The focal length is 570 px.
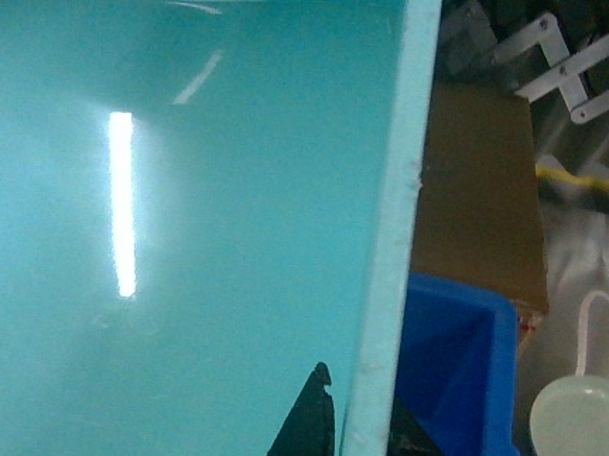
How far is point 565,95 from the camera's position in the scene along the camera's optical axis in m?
0.99

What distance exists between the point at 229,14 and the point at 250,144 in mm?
45

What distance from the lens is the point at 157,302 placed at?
0.16 metres

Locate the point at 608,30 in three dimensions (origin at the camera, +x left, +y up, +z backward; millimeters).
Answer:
(-484, 315, -923)

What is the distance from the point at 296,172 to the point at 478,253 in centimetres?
57.9

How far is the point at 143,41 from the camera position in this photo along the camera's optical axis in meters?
0.18

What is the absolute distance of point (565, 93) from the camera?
990 millimetres

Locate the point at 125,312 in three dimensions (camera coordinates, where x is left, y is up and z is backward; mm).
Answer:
(53, -25, -164)

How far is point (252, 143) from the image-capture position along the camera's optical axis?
17.0 centimetres

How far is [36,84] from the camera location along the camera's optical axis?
0.19 meters

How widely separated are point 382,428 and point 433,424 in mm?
439

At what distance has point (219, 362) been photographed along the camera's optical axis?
15.7cm

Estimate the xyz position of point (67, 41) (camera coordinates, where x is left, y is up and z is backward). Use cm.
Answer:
(7.8, 6.1, -18.8)

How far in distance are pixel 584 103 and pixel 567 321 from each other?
38.7cm

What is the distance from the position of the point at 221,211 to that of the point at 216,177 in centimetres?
1.0

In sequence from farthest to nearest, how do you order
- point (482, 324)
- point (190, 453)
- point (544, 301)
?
point (544, 301)
point (482, 324)
point (190, 453)

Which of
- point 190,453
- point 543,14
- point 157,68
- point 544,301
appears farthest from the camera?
point 543,14

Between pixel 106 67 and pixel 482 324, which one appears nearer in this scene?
pixel 106 67

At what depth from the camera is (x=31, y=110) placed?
0.608 feet

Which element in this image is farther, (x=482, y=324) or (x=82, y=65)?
(x=482, y=324)

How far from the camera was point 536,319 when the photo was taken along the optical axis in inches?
25.75

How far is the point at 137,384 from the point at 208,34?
0.11 meters
